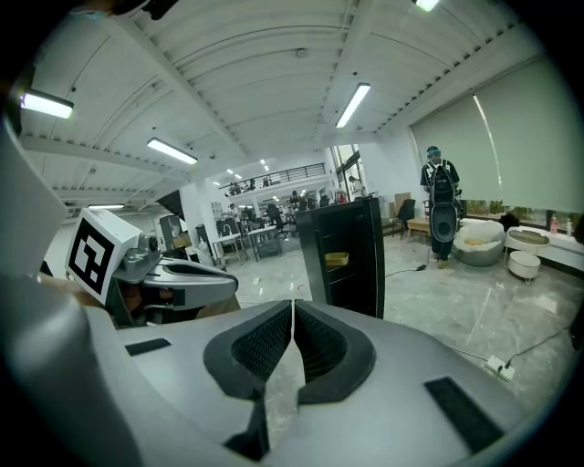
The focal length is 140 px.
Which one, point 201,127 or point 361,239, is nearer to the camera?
point 361,239

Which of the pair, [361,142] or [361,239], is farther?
[361,142]

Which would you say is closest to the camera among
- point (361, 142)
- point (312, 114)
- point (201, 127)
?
point (201, 127)

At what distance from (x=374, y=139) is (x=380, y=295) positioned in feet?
14.818

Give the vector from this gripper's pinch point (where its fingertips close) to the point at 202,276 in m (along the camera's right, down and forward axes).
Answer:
(-0.098, -0.003, 0.033)

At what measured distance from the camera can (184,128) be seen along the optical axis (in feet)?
5.410

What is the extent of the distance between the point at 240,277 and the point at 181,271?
2805 millimetres

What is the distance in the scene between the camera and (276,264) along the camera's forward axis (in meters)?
3.024

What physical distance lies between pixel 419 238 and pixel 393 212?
123.5cm

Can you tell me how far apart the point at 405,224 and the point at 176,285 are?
12.236 feet

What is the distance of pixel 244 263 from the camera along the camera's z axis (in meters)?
3.576

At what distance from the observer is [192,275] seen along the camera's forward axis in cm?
13.2

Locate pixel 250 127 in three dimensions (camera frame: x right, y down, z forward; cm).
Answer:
(-84.7, -211.0, 228.9)

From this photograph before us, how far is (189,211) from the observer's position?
12.468ft

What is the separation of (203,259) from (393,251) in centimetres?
456.7

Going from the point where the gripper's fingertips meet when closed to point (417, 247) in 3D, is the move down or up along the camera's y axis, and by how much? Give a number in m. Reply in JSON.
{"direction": "down", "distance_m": 0.213}

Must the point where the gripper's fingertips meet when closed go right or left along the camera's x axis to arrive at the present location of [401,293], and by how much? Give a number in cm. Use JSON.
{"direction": "right", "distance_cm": 120.4}

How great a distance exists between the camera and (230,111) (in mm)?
1694

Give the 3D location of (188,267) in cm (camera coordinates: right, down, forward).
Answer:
(-14.0, 4.6, 15.7)

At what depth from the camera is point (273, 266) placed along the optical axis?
290.5 cm

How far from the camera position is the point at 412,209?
2533 mm

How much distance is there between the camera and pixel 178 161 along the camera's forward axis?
8.249ft

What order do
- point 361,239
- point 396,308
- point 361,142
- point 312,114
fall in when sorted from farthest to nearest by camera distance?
point 361,142
point 312,114
point 396,308
point 361,239

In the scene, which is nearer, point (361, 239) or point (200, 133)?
point (361, 239)

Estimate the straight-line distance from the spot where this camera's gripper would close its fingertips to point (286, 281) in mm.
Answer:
2197

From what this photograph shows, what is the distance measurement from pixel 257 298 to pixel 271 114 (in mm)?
3123

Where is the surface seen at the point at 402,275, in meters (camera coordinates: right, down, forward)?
(1.466, 0.557, 1.526)
